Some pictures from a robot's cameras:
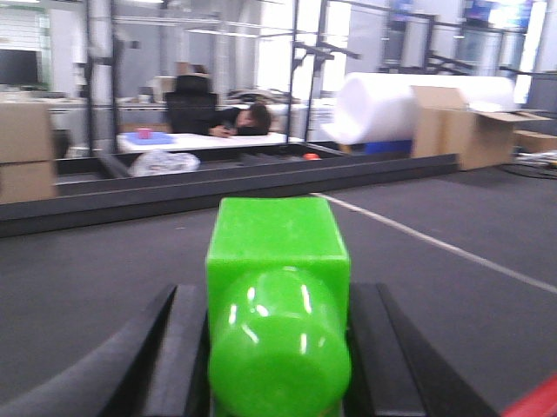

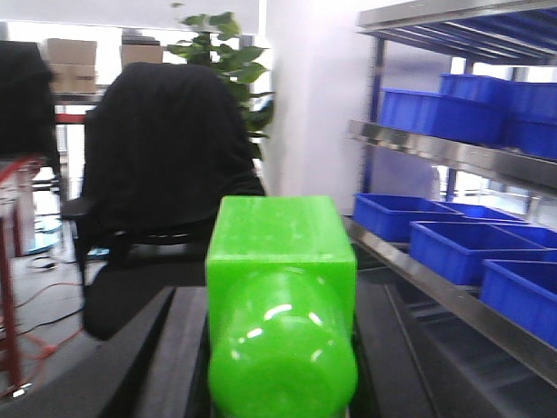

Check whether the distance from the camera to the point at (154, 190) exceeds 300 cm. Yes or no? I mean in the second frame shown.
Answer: No
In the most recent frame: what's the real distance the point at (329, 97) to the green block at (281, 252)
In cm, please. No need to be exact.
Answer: Straight line: 234 cm.
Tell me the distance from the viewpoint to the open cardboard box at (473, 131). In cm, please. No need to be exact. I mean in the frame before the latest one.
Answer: Estimated at 179 cm.
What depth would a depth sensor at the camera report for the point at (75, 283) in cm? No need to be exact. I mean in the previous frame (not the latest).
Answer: 80 cm or so.
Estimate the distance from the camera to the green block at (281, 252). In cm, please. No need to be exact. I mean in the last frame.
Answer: It's 9 cm away.
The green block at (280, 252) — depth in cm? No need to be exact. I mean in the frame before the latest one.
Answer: Around 10 cm.
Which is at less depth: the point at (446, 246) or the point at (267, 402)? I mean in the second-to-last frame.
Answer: The point at (267, 402), I think.
